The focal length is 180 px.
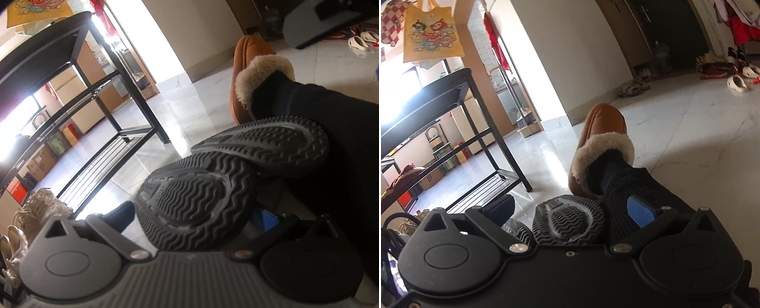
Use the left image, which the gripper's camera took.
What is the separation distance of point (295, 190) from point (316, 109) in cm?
10.8

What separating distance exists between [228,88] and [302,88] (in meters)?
0.471

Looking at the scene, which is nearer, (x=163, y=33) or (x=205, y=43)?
(x=163, y=33)

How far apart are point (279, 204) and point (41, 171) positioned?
115.31 inches

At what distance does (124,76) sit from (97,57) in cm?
251.1

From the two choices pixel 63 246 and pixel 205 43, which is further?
pixel 205 43

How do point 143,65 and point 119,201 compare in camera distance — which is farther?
point 143,65

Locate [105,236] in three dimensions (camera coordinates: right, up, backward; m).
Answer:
(-0.040, -0.034, -0.070)

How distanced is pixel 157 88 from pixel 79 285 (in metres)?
1.445

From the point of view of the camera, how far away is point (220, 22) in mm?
1188

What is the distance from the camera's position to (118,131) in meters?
0.697

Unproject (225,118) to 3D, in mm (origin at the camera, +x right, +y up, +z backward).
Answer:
(93, 119, -462)

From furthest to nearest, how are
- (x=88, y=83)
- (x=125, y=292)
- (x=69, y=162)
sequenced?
(x=69, y=162) > (x=88, y=83) > (x=125, y=292)

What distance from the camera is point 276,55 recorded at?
26.3cm

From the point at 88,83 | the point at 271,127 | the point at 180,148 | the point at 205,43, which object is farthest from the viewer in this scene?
the point at 205,43

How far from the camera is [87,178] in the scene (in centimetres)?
62.6

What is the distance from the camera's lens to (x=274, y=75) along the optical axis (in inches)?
10.51

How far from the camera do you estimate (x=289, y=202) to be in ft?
0.644

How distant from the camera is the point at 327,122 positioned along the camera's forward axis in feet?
0.496

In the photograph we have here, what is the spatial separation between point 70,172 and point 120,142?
2.026 ft

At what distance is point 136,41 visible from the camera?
1035 millimetres

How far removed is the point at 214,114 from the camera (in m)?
0.516

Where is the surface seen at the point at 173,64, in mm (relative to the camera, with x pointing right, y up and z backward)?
(-117, 650, -1040)
